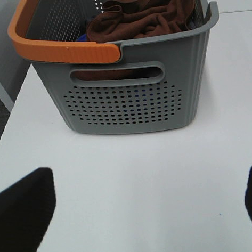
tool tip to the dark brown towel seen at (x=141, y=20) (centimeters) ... 38.6
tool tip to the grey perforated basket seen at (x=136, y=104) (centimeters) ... 26.9
